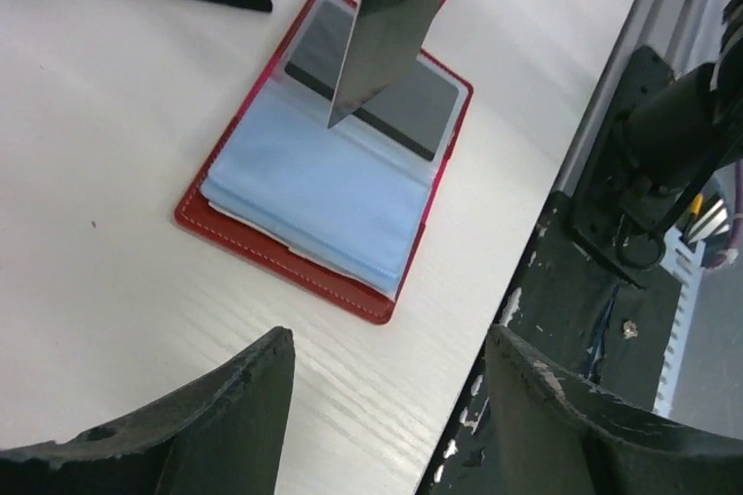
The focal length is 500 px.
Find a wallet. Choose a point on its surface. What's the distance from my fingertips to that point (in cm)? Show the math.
Where the fingertips would meet: at (388, 337), depth ≈ 14.9 cm
Wallet: at (308, 197), depth ≈ 22.1 cm
Ahead = object depth - fingertip depth = 22.1 - 14.9 = 7.2 cm
Right of the fingertips ≈ -3.7 cm
Down from the fingertips ≈ -5.3 cm
Straight-line distance = sqrt(ahead^2 + right^2 + down^2) = sqrt(7.2^2 + (-3.7)^2 + (-5.3)^2) = 9.7 cm
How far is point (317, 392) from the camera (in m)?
0.21
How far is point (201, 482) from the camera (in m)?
0.08
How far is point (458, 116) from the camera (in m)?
0.28
